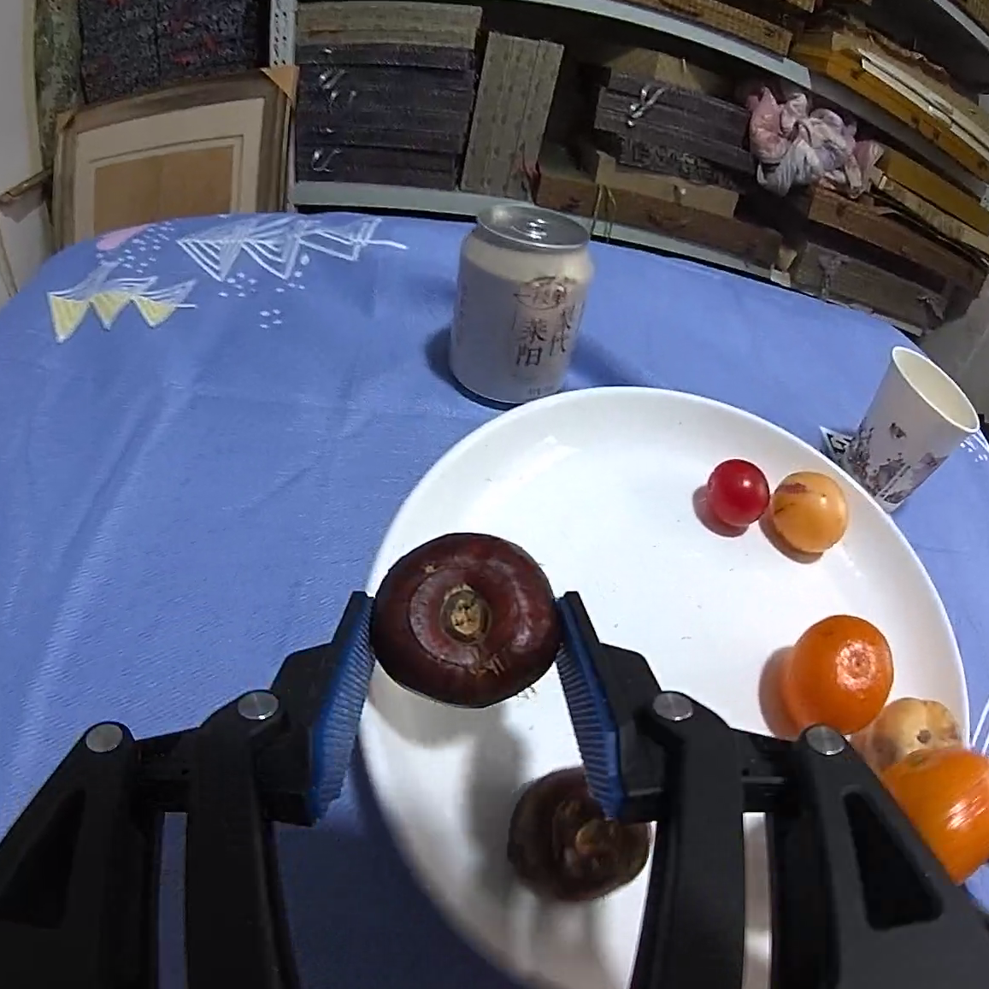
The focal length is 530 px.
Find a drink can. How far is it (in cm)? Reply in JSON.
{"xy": [525, 271], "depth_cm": 21.4}
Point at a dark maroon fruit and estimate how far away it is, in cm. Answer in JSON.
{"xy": [463, 615], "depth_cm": 10.8}
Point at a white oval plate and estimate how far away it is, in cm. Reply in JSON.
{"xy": [591, 479], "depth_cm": 21.8}
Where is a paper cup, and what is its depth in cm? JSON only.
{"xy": [886, 452], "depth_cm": 22.7}
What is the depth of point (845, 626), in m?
0.144
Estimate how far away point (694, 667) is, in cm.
17.3
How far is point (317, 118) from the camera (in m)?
0.942
